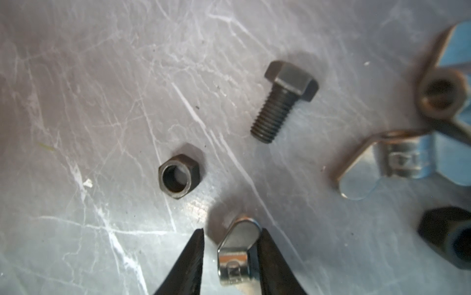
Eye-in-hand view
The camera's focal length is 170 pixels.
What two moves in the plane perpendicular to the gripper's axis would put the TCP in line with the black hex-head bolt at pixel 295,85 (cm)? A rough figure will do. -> 3 cm to the right and 8 cm up
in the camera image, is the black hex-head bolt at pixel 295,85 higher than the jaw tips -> yes
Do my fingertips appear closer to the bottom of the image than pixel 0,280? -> no
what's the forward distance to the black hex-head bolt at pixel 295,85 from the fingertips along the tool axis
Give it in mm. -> 8 mm
